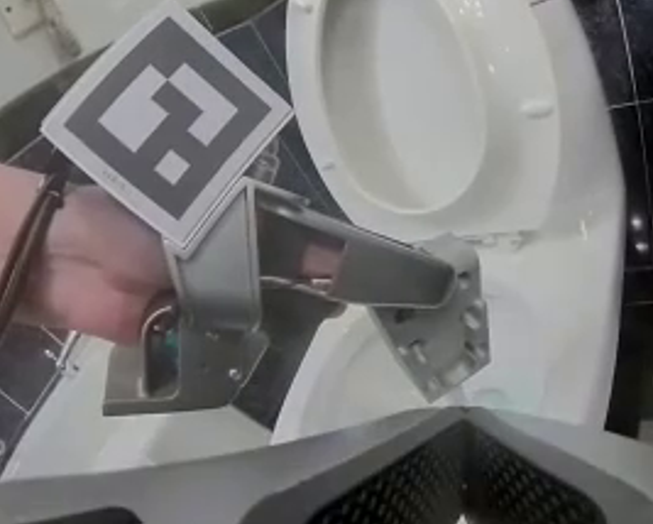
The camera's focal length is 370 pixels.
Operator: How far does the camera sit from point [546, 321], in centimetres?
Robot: 33.4 cm
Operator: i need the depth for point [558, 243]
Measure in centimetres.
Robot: 38.7 cm
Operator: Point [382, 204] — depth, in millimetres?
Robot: 467 mm
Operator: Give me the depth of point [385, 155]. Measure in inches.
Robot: 19.4 in
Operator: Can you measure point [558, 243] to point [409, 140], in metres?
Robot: 0.240 m
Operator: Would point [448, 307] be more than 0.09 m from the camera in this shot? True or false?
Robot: true
